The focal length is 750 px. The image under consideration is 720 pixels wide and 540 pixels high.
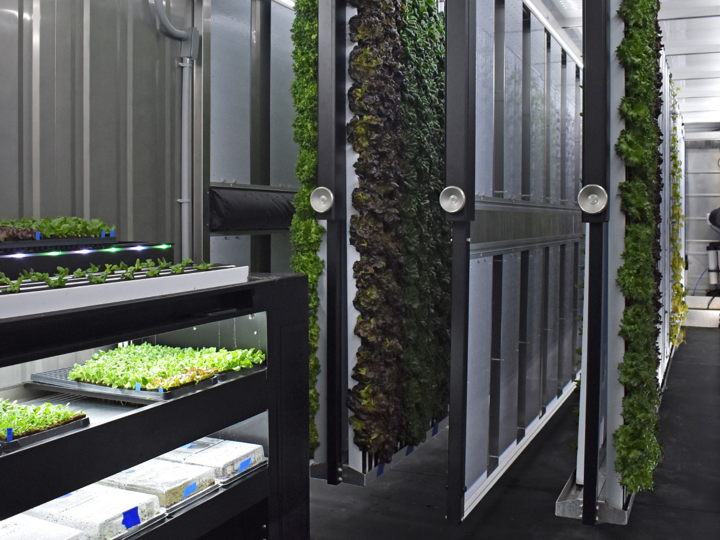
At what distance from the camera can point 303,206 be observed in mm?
4244

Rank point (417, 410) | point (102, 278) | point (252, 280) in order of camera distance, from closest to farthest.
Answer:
point (102, 278) → point (252, 280) → point (417, 410)

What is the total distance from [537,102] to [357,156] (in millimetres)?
1866

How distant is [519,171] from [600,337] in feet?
4.71

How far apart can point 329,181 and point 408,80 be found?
100 cm

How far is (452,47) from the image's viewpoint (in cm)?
342

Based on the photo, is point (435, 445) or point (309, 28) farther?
point (435, 445)

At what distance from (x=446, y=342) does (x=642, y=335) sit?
157cm

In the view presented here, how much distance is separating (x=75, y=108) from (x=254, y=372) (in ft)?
7.38

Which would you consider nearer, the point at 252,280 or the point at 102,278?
the point at 102,278

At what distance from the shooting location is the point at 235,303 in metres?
3.05

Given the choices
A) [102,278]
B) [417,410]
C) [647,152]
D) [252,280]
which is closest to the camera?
[102,278]

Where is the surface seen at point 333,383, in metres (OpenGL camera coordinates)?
(-0.15, -0.63, -4.17)

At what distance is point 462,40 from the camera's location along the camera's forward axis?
3381mm

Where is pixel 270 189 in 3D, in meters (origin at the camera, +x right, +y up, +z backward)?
(-0.74, 0.66, -6.19)

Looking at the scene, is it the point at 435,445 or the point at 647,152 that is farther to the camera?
the point at 435,445

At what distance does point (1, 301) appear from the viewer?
207 cm

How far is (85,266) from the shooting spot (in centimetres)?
346

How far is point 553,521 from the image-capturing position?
4.00m

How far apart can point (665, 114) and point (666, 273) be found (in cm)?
164

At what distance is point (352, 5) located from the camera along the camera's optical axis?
417 centimetres

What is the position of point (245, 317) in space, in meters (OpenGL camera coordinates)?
(-0.49, -0.20, -3.17)

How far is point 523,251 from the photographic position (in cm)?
492
